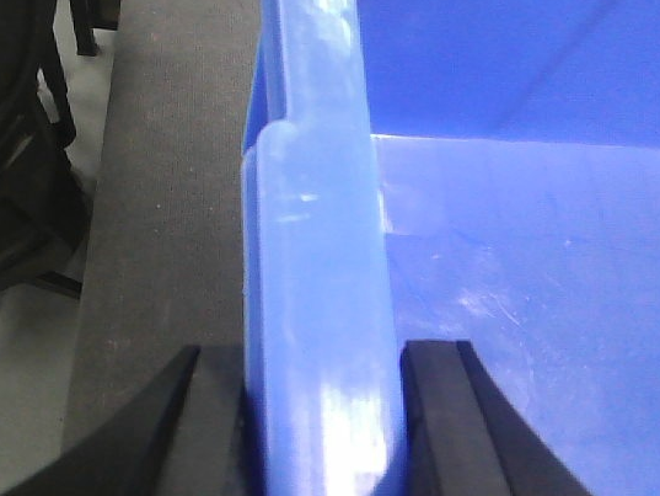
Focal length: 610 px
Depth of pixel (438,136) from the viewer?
12.8 in, roughly.
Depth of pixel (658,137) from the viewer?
13.4 in, roughly.
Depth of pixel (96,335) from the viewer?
17.8 in, roughly.
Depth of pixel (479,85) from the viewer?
11.3 in, roughly.
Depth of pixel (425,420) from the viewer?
3.2 in, roughly.
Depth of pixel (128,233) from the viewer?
19.4 in, roughly.
